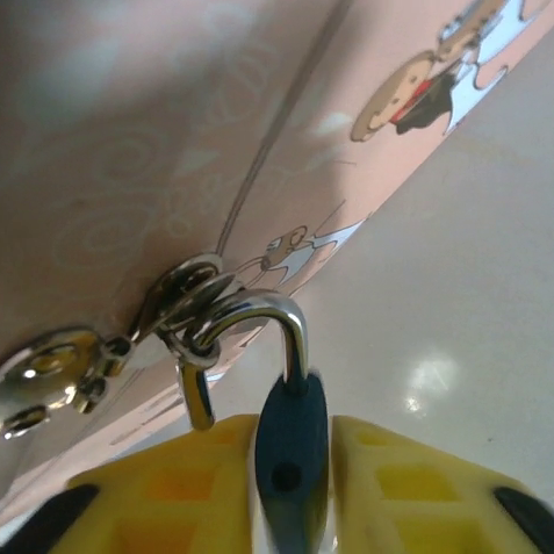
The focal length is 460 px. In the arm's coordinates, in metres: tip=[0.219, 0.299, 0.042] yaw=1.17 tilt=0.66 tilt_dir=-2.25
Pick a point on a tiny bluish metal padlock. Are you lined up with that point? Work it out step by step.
Tiny bluish metal padlock: pixel (292, 432)
Spot straight below the gripper: (366, 378)
Offset right in the image ≈ 0.009 m (measured parallel to the ground, though from here the point appears left of the landing spot)
Offset up in the image ≈ 0.014 m (measured parallel to the ground, though from here the point appears below the landing spot)
Image right, in the arm's axes = (cos(yaw), sin(yaw)) = (cos(1.17), sin(1.17)) = (0.390, 0.921)
Image up, in the arm's axes = (-sin(yaw), cos(yaw)) = (-0.921, 0.390)
Move = offset right * image right + offset up * image up = 0.009 * (0.390, 0.921) + 0.014 * (-0.921, 0.390) = (-0.009, 0.014) m
Goal = tip + move = (0.219, 0.299) + (-0.009, 0.014) = (0.210, 0.313) m
Length of the move = sqrt((-0.009)^2 + 0.014^2) = 0.017 m
Lined up (within 0.02 m)? 0.017 < 0.02, so yes
